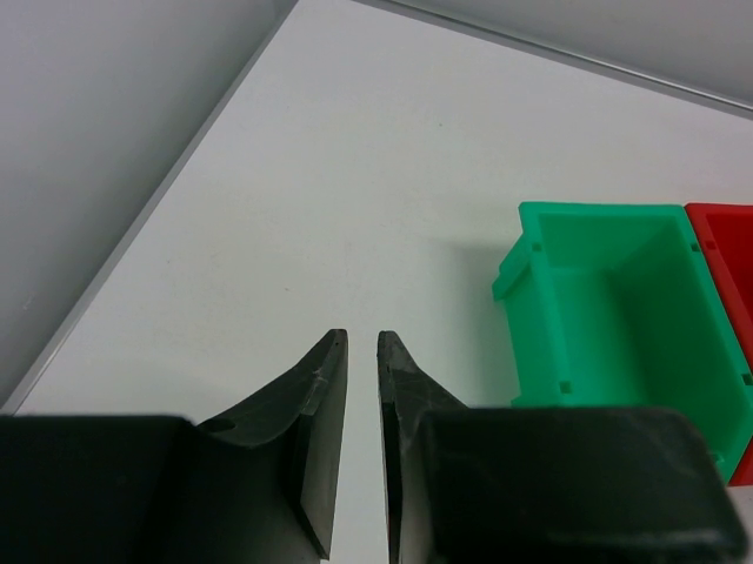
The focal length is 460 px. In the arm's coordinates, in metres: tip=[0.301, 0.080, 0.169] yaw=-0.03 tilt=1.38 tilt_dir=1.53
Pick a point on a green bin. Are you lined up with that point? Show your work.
Green bin: at (612, 317)
Where the gripper would land if lowered vertically: (349, 436)
Offset right in the picture ≈ 0.201 m
Offset up in the picture ≈ 0.091 m
Picture right, in the arm's axes = (cos(yaw), sin(yaw)) = (cos(-0.03), sin(-0.03)) = (1.000, -0.030)
Picture up, in the arm's axes = (-sin(yaw), cos(yaw)) = (0.030, 1.000)
Move = offset right · picture right + offset up · picture up = 0.201 · (1.000, -0.030) + 0.091 · (0.030, 1.000) = (0.204, 0.085) m
Target = tip + move = (0.301, 0.080) + (0.204, 0.085) = (0.505, 0.165) m
Length of the move = √(0.204² + 0.085²) = 0.221 m
Lined up (within 0.02 m)? 0.221 ≥ 0.02, so no
